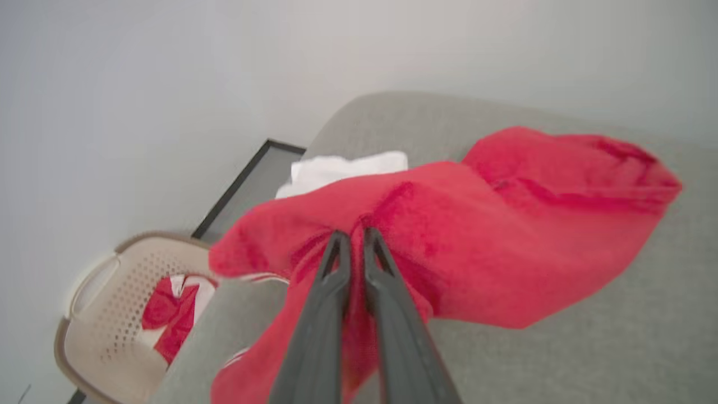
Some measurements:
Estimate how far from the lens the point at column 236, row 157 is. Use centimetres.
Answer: ~70.7 cm.
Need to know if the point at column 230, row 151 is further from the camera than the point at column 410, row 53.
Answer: Yes.
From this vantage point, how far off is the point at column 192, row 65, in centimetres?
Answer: ~51.6 cm.
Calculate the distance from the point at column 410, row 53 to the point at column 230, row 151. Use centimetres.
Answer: ~47.8 cm.
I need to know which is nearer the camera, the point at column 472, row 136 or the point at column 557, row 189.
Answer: The point at column 557, row 189.
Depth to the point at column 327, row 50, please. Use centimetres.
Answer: ~50.5 cm.
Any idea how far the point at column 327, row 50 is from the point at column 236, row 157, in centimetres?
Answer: ~36.4 cm.
